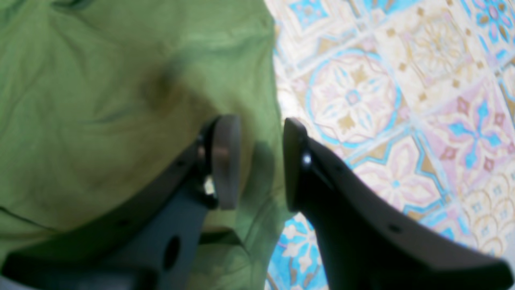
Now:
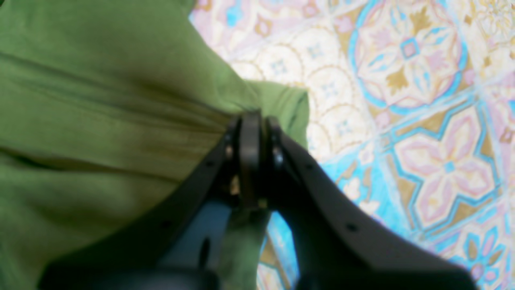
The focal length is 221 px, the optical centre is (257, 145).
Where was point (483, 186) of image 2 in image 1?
[428, 196]
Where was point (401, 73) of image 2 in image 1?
[348, 117]
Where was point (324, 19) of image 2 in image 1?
[283, 83]
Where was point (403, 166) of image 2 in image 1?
hidden
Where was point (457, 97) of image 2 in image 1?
[395, 130]
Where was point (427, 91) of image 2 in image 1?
[370, 128]
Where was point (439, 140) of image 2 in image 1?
[384, 164]
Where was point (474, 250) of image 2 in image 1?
hidden
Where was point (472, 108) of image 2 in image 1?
[409, 137]
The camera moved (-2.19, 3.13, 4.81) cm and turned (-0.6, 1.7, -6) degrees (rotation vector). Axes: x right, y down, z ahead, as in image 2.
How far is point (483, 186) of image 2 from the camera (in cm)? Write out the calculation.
In image 1: (428, 196)
Lens distortion: small
Without the rotation = (428, 196) rotated by (0.6, -1.7, 6) degrees = (411, 209)
Shift in x = 411 - 483 = -72 px
Pixels from centre = 411 - 257 = 154 px
Depth = (focal length × move right - pixels from centre × move ahead) / shift = (221 × (-2.19) - 154 × 4.81) / (-72) = (-483.99 - 740.74) / (-72) = -1224.73 / (-72) = 17.0 cm
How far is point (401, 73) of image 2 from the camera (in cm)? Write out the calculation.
In image 1: (348, 117)
Lens distortion: small
Without the rotation = (348, 117) rotated by (0.6, -1.7, 6) degrees = (343, 124)
Shift in x = 343 - 401 = -58 px
Pixels from centre = 343 - 257 = 86 px
Depth = (focal length × move right - pixels from centre × move ahead) / shift = (221 × (-2.19) - 86 × 4.81) / (-58) = (-483.99 - 413.66) / (-58) = -897.65 / (-58) = 15.5 cm
